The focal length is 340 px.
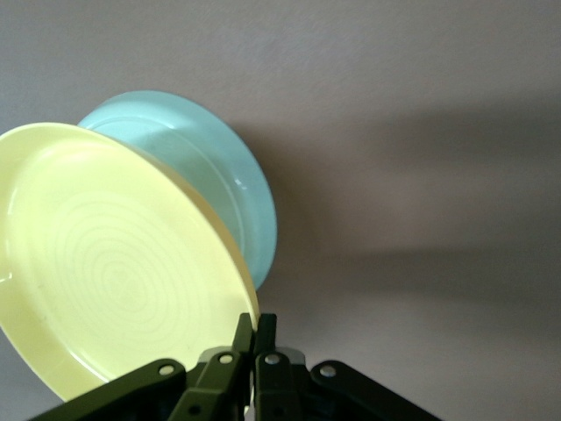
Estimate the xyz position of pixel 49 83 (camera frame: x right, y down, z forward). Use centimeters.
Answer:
(-17.5, -9.6, 25.1)

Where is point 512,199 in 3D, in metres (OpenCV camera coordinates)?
(0.128, -0.007, 0.188)

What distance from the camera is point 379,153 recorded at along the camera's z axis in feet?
0.656

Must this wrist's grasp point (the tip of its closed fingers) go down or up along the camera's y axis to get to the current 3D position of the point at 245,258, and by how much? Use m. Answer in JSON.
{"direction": "up", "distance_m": 0.029}

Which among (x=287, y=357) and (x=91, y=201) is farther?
(x=91, y=201)

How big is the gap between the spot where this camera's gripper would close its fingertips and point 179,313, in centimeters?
4.9

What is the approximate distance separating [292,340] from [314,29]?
0.217 m

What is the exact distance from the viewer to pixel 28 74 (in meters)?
0.254

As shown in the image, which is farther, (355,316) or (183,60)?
(355,316)

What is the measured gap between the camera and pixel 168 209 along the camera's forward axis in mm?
160

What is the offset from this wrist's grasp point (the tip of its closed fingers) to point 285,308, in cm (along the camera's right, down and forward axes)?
(1.3, 1.3, 9.4)

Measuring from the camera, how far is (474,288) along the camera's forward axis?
0.692ft

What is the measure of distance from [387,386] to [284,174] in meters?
0.178

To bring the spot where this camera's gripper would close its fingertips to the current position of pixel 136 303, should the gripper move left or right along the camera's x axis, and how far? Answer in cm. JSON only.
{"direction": "left", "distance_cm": 7.2}

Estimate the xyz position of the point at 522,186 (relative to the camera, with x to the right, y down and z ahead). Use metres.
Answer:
(0.131, -0.014, 0.184)

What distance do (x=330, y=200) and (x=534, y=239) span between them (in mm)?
118

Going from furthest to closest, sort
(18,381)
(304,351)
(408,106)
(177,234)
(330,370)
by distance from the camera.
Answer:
1. (18,381)
2. (304,351)
3. (408,106)
4. (177,234)
5. (330,370)

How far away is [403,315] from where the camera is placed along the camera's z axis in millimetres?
231

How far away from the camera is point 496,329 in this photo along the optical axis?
215 millimetres

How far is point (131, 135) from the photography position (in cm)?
22.3

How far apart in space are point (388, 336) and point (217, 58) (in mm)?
219

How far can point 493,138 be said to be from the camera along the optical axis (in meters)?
0.180

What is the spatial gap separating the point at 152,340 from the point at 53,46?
21.6cm

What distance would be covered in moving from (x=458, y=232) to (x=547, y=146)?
0.206 feet

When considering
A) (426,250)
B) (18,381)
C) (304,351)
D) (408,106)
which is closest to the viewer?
(408,106)

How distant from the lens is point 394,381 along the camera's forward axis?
0.252 metres
